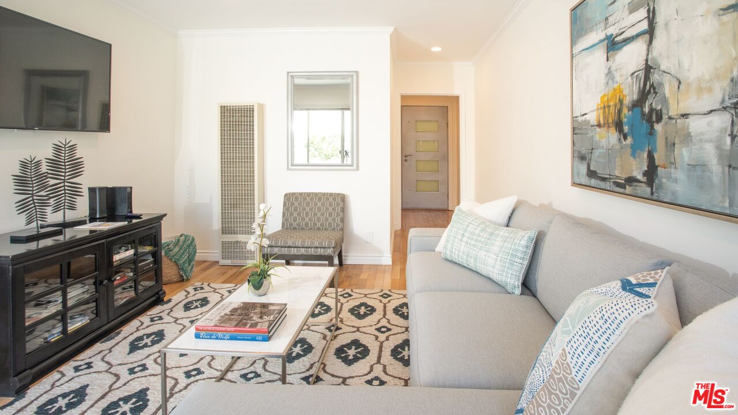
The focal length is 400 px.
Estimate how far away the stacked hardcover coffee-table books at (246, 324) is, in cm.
163.9
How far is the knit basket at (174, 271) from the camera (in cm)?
353.7
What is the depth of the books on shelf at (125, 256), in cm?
263.9
